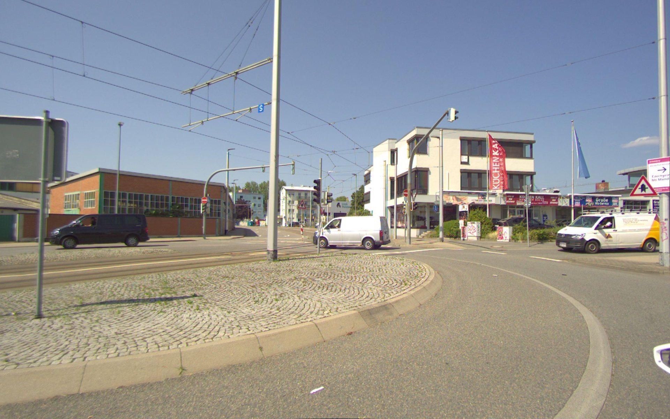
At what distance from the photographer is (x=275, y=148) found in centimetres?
1227

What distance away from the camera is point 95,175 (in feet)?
97.5

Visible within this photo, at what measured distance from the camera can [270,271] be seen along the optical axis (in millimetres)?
8923

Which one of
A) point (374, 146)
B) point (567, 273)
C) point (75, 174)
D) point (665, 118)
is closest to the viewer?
point (567, 273)

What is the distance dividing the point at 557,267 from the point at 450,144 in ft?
92.1

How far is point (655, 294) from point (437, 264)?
5.10 meters

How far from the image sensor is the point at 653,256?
1465 cm

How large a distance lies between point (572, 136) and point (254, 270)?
2485cm

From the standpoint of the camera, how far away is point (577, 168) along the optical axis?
78.0 feet

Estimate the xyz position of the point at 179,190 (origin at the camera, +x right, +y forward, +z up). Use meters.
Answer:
(-16.09, 34.97, 2.12)

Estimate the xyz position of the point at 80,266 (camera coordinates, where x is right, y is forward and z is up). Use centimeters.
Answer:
(-861, 1149, -177)

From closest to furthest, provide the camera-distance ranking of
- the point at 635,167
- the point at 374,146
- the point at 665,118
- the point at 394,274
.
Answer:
1. the point at 394,274
2. the point at 665,118
3. the point at 374,146
4. the point at 635,167

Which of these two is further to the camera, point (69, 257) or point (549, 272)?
point (69, 257)

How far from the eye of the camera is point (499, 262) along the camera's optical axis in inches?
489

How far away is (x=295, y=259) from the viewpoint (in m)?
11.9

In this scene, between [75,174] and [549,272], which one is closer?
[549,272]

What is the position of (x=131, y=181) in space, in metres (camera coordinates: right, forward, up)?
(-18.77, 31.30, 2.71)

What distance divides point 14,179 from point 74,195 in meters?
34.5

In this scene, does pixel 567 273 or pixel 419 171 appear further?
pixel 419 171

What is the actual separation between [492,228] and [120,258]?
77.3 ft

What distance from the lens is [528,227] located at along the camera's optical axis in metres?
23.6

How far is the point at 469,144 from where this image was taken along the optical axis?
125ft

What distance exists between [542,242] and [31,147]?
2380 cm
